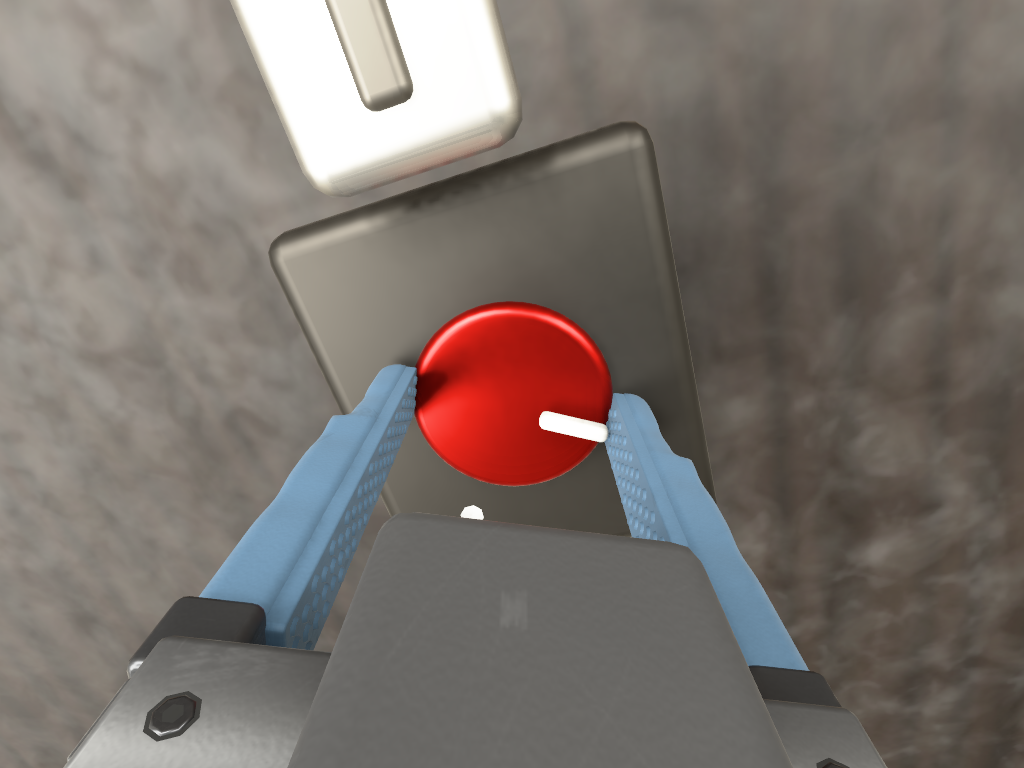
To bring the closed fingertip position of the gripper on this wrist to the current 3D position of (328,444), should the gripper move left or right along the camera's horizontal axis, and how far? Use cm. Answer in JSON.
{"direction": "left", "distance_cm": 4.1}

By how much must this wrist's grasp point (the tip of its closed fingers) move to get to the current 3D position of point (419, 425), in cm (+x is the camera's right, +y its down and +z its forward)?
(-3.1, 0.8, 0.2)

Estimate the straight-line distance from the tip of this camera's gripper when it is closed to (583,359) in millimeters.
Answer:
28

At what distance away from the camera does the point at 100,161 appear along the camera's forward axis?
0.272 metres

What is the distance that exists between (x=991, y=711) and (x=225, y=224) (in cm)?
65.6

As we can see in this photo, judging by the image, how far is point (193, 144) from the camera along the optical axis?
0.267m

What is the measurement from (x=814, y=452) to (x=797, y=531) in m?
0.062

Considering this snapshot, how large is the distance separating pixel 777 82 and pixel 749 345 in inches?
5.23

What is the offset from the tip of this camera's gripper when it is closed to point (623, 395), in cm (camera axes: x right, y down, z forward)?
(3.5, -0.2, -0.4)

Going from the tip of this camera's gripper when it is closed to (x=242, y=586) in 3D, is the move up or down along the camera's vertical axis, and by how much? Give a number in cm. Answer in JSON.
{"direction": "down", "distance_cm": 2.4}

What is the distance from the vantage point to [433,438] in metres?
0.171

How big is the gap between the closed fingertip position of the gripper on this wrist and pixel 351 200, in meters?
0.172

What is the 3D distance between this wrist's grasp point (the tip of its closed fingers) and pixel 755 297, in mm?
188

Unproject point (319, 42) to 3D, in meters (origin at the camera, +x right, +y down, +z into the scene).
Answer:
(-0.040, -0.072, 0.108)

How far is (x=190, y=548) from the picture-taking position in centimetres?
37.6

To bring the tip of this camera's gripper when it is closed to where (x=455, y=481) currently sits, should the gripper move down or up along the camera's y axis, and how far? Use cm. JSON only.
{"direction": "down", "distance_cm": 2.8}

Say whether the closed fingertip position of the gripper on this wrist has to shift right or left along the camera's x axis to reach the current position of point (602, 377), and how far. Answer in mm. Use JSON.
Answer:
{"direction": "right", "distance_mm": 28}

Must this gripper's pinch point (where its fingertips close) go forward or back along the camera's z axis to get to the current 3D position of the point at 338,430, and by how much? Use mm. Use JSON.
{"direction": "back", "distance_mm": 47}

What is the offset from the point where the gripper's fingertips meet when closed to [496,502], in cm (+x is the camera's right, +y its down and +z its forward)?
(-0.6, 3.7, 1.7)

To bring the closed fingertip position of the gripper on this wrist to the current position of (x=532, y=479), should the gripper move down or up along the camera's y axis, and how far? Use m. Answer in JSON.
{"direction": "down", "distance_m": 0.027}
